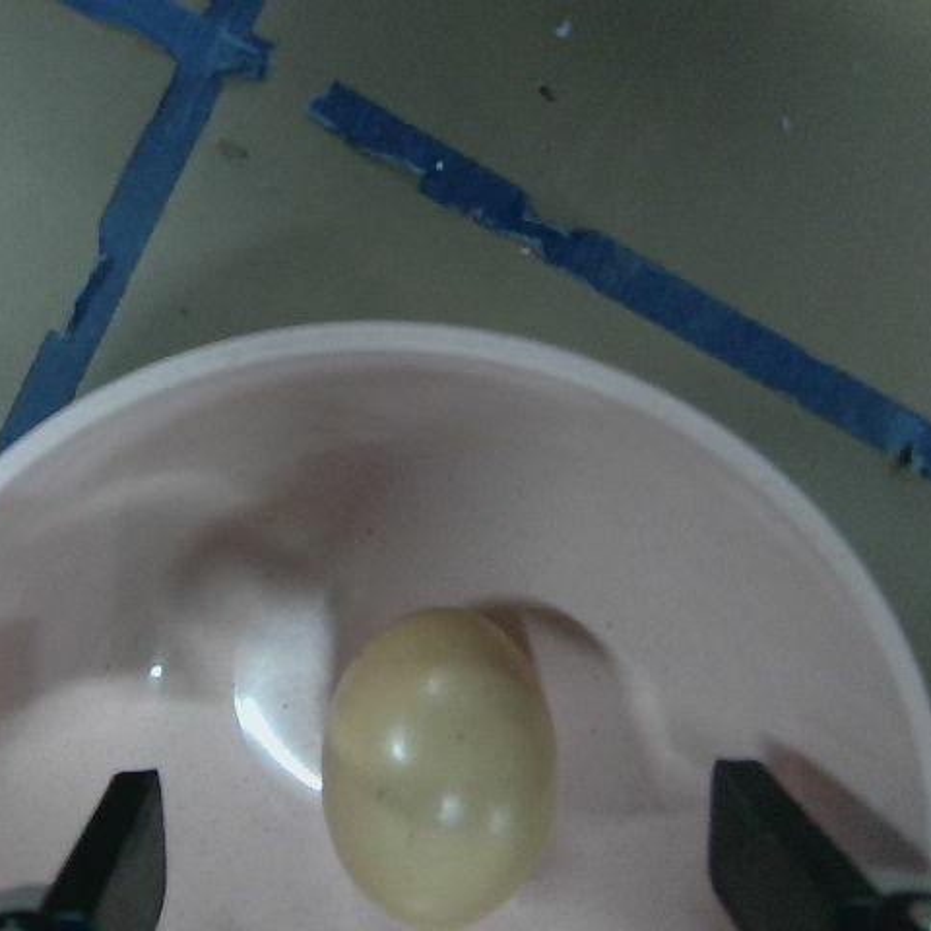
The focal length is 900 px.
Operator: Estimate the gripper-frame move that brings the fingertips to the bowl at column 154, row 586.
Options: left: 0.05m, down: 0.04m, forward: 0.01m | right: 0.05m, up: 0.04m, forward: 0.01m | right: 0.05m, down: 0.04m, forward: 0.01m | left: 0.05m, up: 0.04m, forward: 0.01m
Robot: left: 0.05m, up: 0.04m, forward: 0.01m
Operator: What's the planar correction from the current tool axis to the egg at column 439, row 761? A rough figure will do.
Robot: Right: 0.00m, up: 0.01m.
